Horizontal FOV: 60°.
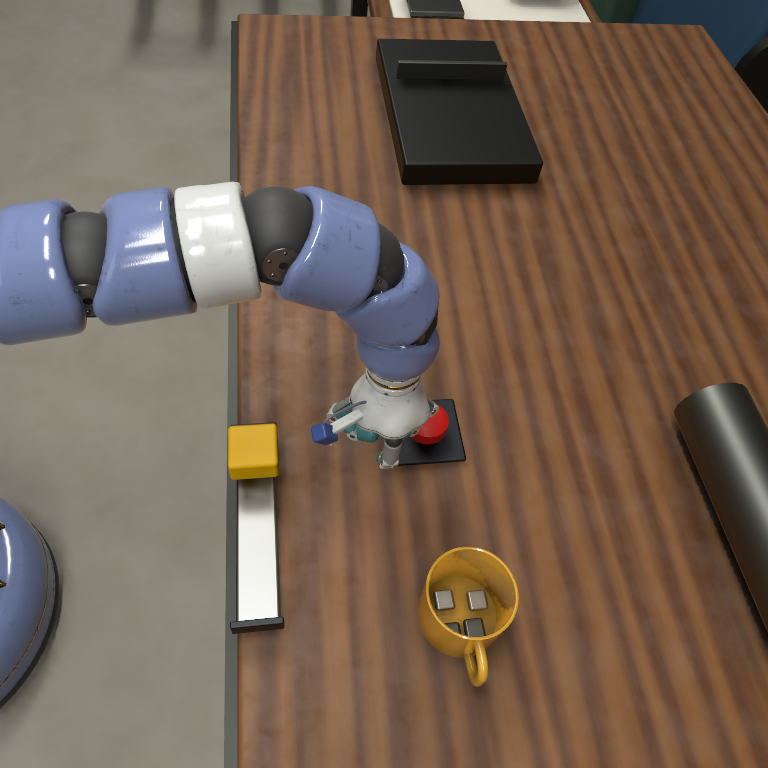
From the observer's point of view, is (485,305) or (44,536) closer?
(485,305)

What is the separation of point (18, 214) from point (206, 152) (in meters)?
2.265

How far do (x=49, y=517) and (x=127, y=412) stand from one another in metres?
0.345

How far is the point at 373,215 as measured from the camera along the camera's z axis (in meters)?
0.546

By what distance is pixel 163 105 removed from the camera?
8.901 feet

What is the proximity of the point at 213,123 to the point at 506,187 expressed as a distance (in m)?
1.821

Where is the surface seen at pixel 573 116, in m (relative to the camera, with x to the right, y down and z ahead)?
(0.397, -0.560, 1.400)

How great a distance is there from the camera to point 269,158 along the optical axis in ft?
4.058

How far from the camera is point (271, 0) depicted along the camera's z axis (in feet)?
10.716

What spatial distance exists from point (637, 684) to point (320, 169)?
3.160 feet

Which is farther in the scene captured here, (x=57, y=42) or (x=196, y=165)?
(x=57, y=42)

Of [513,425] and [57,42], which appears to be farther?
[57,42]

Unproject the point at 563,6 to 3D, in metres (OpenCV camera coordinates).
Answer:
(0.548, -1.152, 2.043)

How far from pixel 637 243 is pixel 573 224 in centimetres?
11.7

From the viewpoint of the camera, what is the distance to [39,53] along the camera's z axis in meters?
2.845

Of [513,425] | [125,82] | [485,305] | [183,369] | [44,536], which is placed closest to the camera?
[513,425]

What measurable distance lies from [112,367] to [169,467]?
39.0 cm

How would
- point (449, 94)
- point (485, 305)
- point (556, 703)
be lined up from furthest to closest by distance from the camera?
point (449, 94) → point (485, 305) → point (556, 703)

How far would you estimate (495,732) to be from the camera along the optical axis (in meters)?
0.720

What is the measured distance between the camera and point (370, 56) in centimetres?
146.5

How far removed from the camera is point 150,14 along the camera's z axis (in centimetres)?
309.8

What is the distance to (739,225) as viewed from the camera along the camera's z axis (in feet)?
4.079

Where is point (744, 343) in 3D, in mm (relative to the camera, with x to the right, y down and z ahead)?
(579, -65, 1075)
